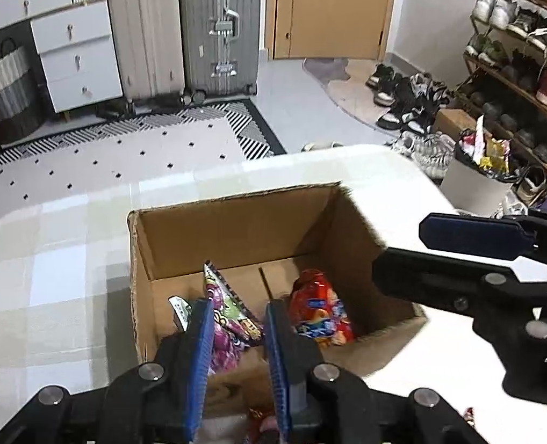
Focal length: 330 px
farther from lens, the red snack packet at (318, 311) or the cardboard box at (245, 231):
cardboard box
farther from lens, point (188, 32) or the checked tablecloth at (47, 263):
point (188, 32)
farther from lens, point (198, 359) or the purple snack packet at (229, 322):
purple snack packet at (229, 322)
farther from lens, point (460, 34) or point (315, 404):
point (460, 34)
estimated depth of point (186, 130) (centimeters):
130.1
camera-to-point (249, 0) distance (centimeters):
119.5
camera-to-point (475, 52) distance (centimeters):
129.0
